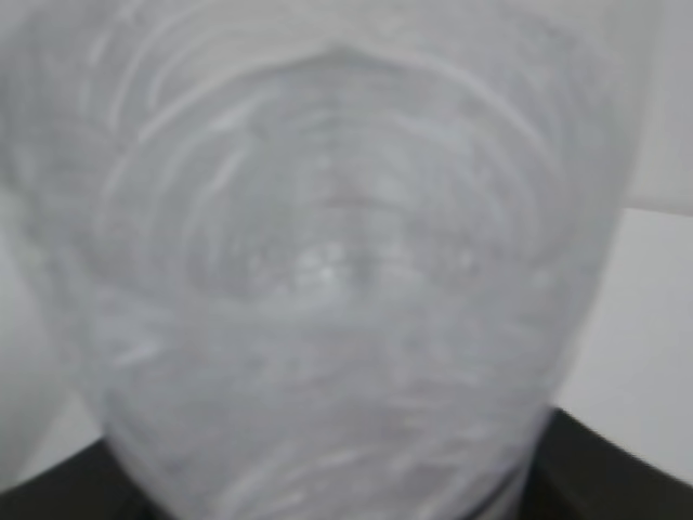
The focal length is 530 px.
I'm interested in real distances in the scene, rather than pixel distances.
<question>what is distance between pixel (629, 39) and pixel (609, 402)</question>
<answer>Roughly 24.2 centimeters</answer>
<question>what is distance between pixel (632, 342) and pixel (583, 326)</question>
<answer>Roughly 3.4 centimeters</answer>
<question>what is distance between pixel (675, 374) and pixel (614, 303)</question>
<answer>Roughly 6.0 centimeters</answer>
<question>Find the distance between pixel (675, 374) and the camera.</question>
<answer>Roughly 35.1 centimeters</answer>
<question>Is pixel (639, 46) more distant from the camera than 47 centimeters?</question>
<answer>No</answer>
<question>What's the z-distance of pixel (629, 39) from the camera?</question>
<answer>Roughly 36.6 centimeters</answer>
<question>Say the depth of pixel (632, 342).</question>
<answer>Roughly 36.6 centimeters</answer>
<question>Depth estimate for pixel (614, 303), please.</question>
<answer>Roughly 39.0 centimeters</answer>
